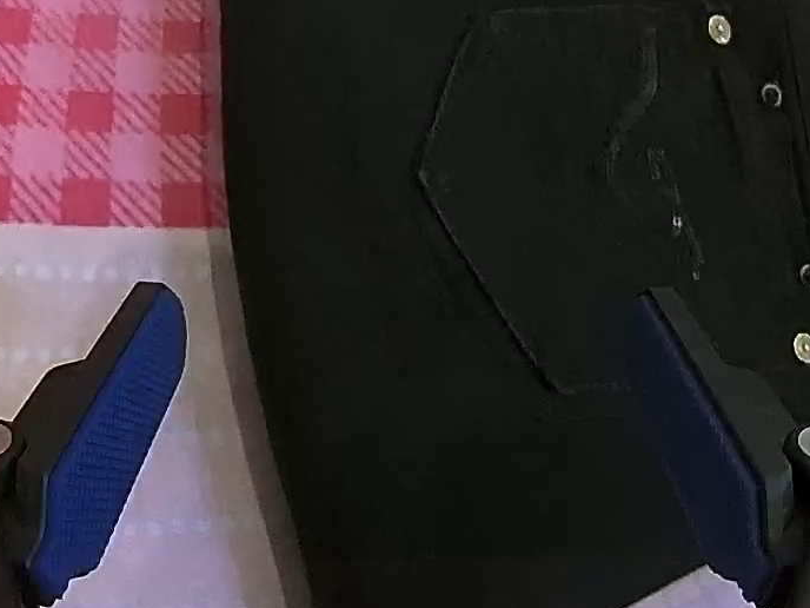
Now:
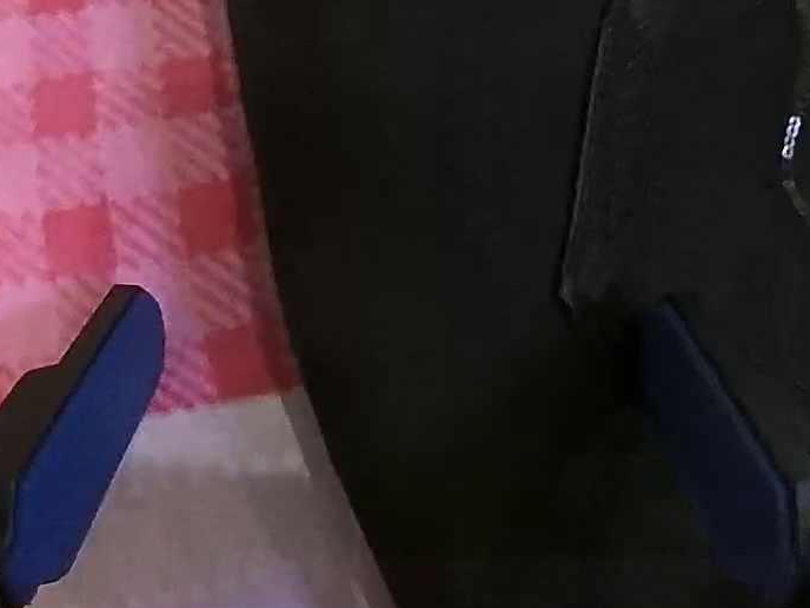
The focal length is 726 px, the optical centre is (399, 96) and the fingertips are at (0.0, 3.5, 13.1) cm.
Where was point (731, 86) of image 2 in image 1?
[564, 102]
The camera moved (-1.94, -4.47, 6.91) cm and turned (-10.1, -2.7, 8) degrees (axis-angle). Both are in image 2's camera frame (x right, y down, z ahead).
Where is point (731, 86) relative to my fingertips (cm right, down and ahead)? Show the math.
Match in image 1: (564, 102)
Lens distortion: too large to triangulate
Depth ≈ 14.4 cm
Right of the camera ≈ 7.1 cm
Down from the camera ≈ -0.2 cm
From the fingertips = (right, down, depth) − fingertips = (7.1, -0.2, 14.4) − (0.0, 3.5, 13.1) = (7.1, -3.7, 1.3) cm
Between the fingers? no
